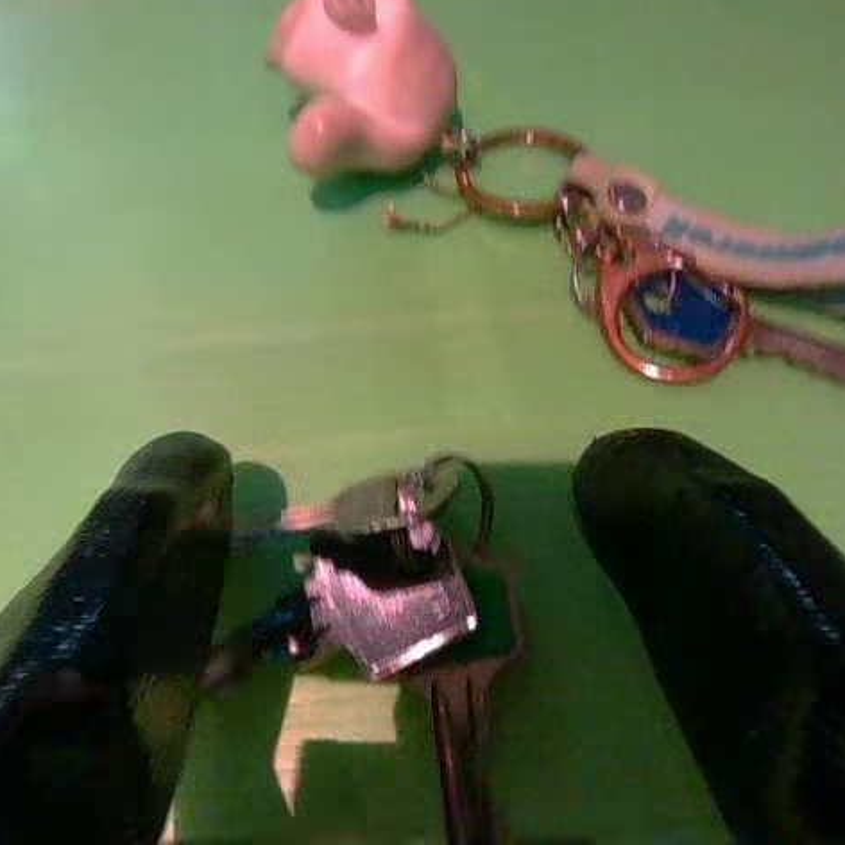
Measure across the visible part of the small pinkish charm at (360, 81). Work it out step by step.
Real size ≈ 3.1 cm
Edges: (292, 81), (455, 81)
Apparent size = 455 − 292 = 163 px
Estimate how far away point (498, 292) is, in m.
0.131
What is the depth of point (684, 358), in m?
0.122
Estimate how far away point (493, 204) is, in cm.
13.6
